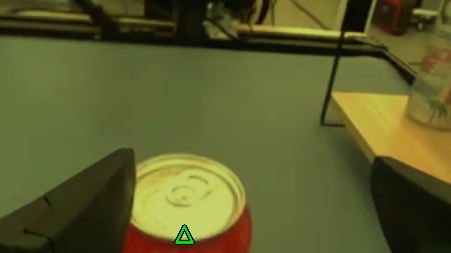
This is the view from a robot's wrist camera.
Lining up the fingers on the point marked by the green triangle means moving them 2.6 cm to the left and 4.2 cm down.
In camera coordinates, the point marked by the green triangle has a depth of 14.6 cm.
